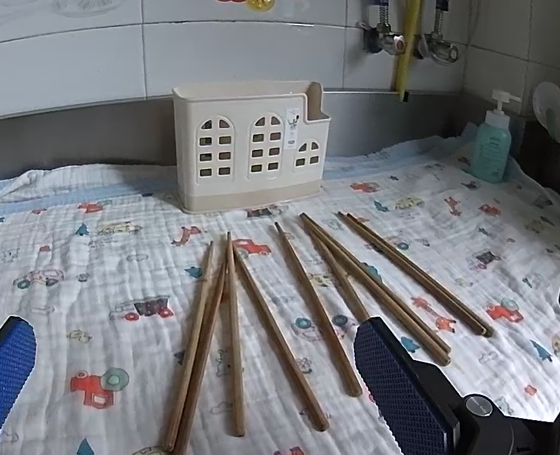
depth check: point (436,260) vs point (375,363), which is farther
point (436,260)
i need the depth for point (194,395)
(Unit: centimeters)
25.2
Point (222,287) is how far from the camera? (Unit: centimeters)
35.4
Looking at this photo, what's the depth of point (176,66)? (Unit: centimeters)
52.4
